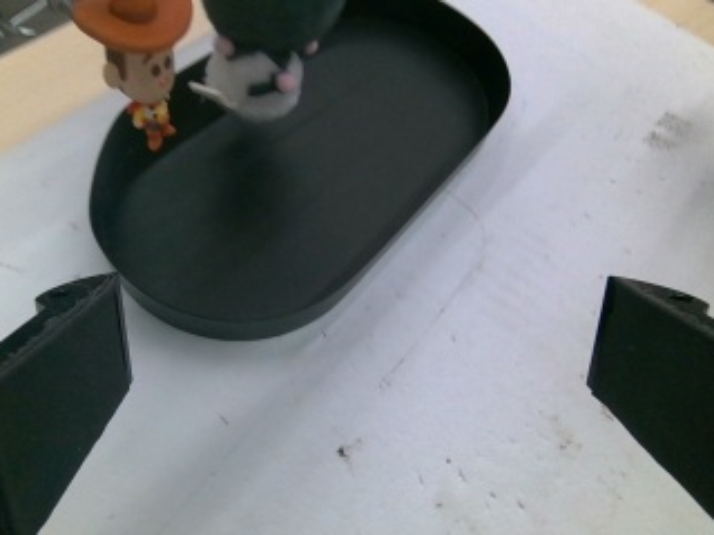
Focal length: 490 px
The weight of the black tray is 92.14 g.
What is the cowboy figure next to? It is next to a grey figure with a dark rounded top and pink parts.
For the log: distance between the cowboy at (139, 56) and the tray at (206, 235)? 108 millimeters
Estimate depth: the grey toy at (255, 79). 231 millimeters
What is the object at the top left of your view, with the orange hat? It is a small toy cowboy figure.
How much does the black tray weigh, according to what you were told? 92.14 g
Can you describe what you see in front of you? I see a white, marked surface with a dark container on it, a couple of small figures near the top, and my two black gripper fingers at the sides.
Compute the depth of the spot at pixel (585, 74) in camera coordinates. 403 millimeters
